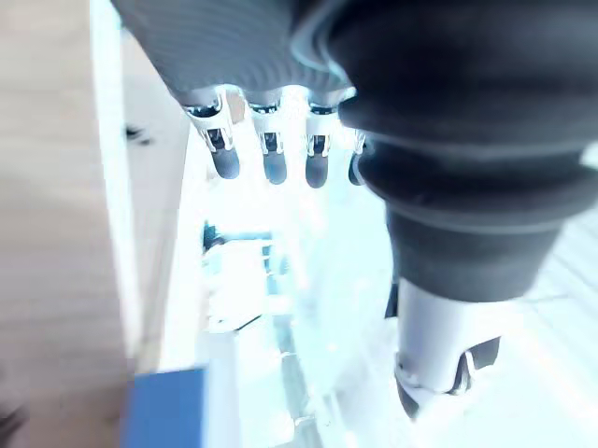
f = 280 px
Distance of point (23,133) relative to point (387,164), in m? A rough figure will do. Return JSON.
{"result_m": 0.16}
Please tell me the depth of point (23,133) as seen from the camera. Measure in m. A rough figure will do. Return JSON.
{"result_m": 0.13}
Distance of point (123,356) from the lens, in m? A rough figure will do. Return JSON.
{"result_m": 0.21}
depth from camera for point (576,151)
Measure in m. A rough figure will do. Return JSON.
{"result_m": 0.05}
